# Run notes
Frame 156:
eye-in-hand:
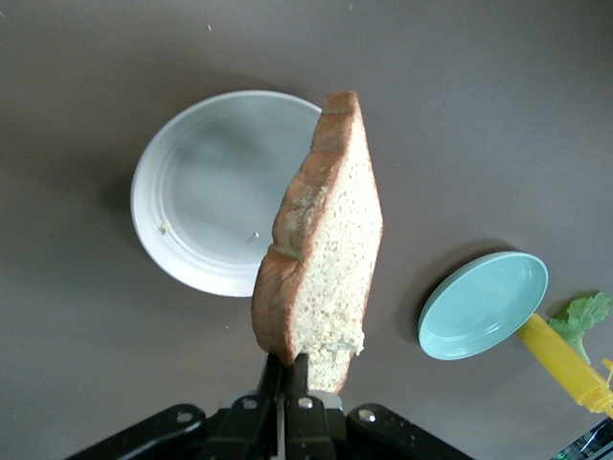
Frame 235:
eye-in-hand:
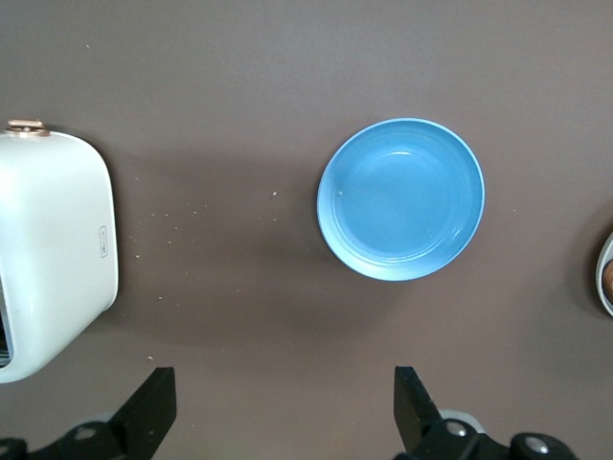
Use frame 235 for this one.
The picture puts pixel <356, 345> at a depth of 53 cm.
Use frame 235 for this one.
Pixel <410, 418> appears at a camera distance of 12 cm.
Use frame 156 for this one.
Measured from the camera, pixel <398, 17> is 29 cm away.
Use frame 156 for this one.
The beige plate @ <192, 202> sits 32 cm from the camera.
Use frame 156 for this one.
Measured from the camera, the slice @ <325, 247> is 15 cm away.
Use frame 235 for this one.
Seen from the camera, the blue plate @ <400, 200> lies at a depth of 46 cm.
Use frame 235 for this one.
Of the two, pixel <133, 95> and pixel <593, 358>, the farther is pixel <593, 358>.
